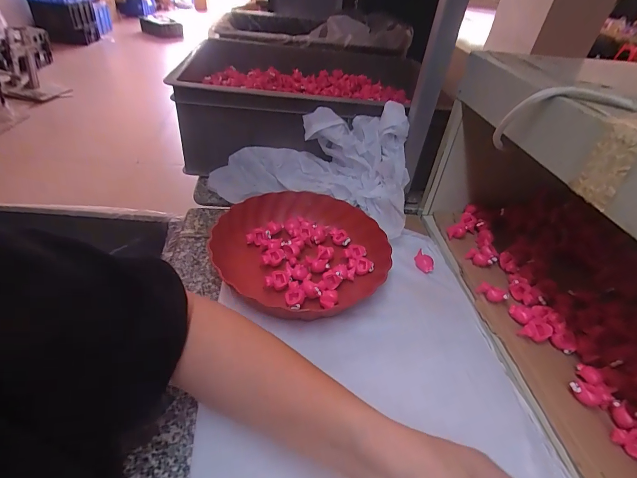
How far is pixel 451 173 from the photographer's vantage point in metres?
0.582

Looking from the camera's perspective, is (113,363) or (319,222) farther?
(319,222)

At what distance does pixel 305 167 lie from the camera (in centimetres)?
61.1

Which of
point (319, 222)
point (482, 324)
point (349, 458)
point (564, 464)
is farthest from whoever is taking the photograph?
point (319, 222)

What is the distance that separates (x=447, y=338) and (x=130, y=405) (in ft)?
1.113

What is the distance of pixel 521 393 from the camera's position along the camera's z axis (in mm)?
389

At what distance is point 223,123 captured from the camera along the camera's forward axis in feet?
2.121

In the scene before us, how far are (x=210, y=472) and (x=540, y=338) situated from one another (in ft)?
1.275

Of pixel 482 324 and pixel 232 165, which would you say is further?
pixel 232 165

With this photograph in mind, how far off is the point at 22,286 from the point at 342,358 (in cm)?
29.2

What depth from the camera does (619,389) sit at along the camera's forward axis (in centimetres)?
37.5

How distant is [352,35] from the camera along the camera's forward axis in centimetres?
92.1

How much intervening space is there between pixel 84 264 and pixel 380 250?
36.1 centimetres

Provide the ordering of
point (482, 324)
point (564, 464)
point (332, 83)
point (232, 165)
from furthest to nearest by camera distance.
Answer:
point (332, 83), point (232, 165), point (482, 324), point (564, 464)

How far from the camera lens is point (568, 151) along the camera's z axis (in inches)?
12.93

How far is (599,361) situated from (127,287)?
0.504m

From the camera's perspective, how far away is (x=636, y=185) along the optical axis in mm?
264

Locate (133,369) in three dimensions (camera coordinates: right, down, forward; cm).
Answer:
(-16.1, 11.4, 30.4)

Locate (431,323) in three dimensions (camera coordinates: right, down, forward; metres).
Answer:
(0.140, 0.104, 0.432)

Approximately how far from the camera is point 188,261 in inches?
20.26

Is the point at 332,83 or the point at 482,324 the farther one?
the point at 332,83

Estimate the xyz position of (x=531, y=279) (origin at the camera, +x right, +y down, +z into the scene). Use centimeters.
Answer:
(30.0, 5.7, 49.0)

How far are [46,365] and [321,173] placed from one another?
17.77 inches
